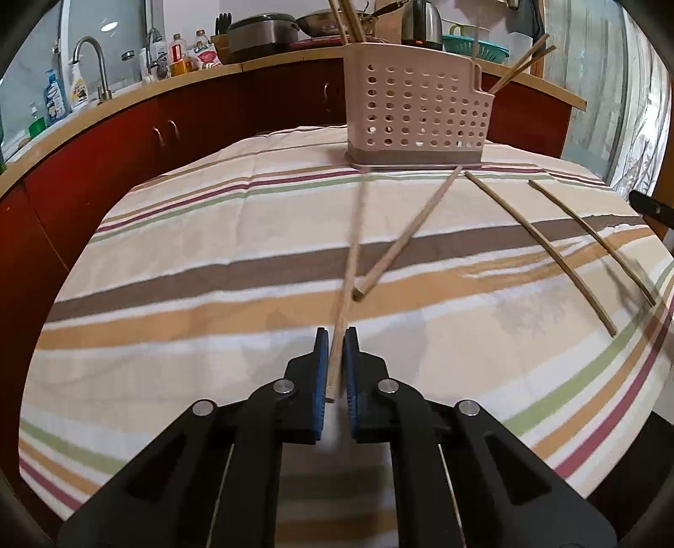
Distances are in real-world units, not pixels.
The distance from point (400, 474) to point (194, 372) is 12 cm.
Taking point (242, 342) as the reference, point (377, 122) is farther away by 11 cm.
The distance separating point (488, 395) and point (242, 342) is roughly 13 cm.
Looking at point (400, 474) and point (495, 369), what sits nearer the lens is point (400, 474).
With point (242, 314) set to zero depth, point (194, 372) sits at -3 cm.
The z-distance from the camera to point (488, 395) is 10 cm.
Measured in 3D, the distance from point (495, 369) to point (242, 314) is 15 cm.
